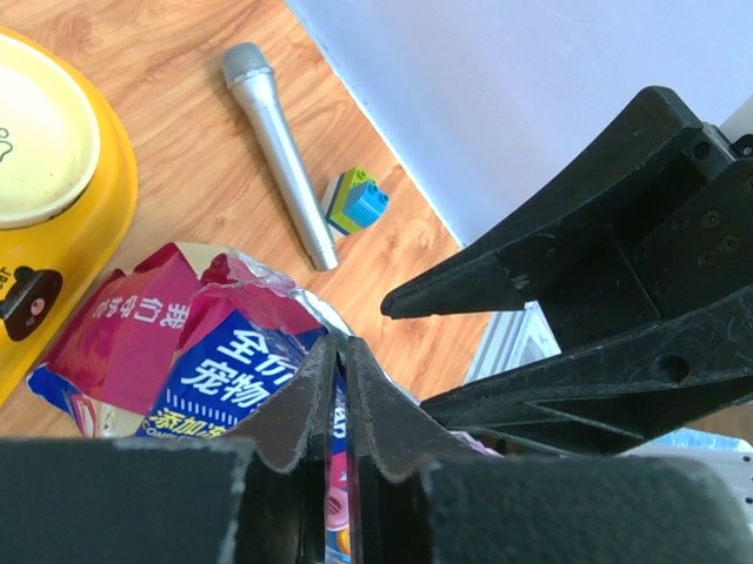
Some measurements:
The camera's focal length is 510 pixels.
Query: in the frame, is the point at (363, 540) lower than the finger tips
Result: yes
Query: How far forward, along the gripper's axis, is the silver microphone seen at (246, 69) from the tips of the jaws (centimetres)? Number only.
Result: 37.7
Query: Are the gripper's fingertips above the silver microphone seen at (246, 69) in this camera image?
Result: no
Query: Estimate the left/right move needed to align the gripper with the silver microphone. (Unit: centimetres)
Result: left 9.2
